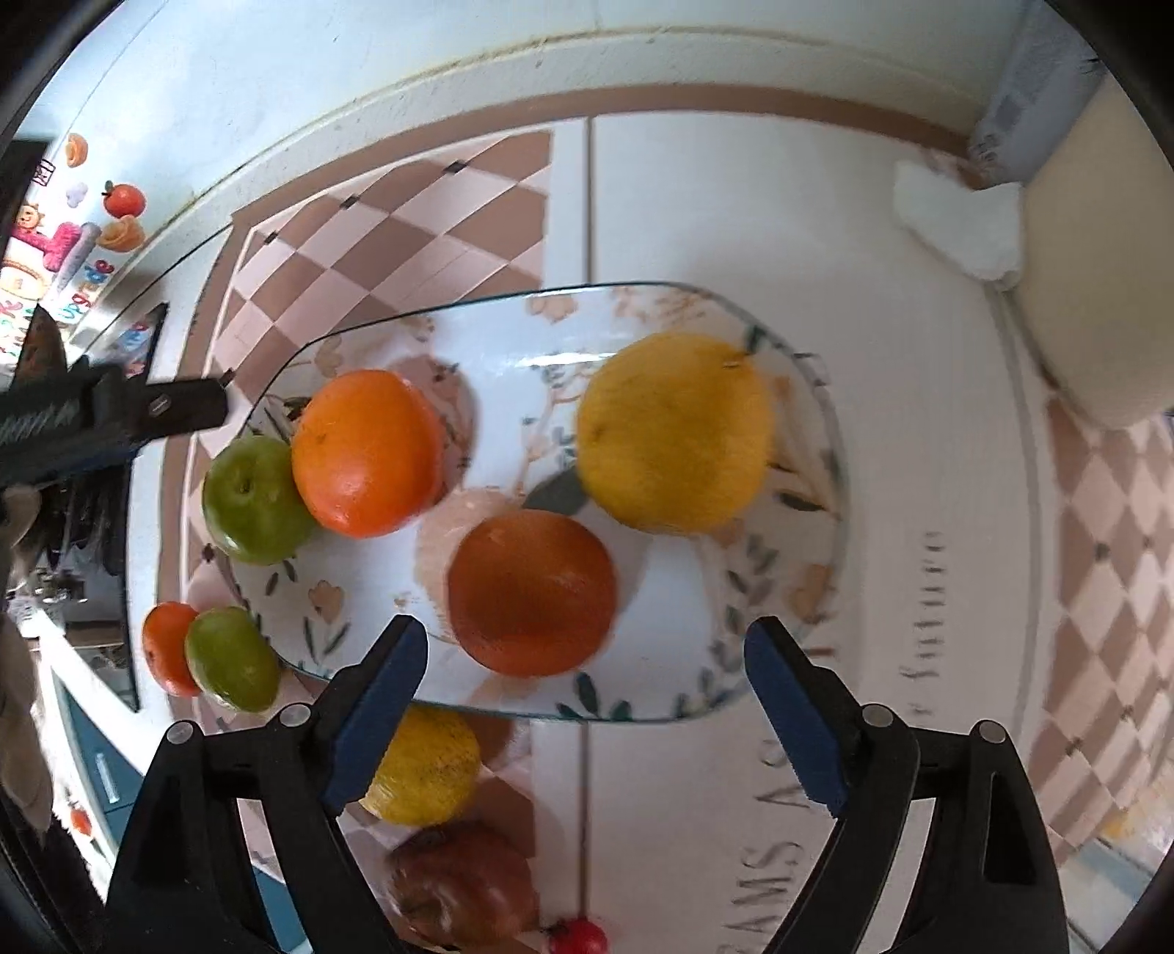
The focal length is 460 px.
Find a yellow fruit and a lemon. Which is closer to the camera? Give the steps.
Yellow fruit: pixel (674, 428), depth ≈ 11.1 cm
Lemon: pixel (425, 776), depth ≈ 13.2 cm
Comparison: 11.1 < 13.2
Answer: yellow fruit
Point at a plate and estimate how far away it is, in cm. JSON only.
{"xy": [507, 369], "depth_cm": 18.2}
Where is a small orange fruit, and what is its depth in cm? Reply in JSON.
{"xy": [368, 442], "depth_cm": 14.1}
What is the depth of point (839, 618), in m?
0.158
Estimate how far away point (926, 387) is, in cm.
15.9
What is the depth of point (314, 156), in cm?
23.0
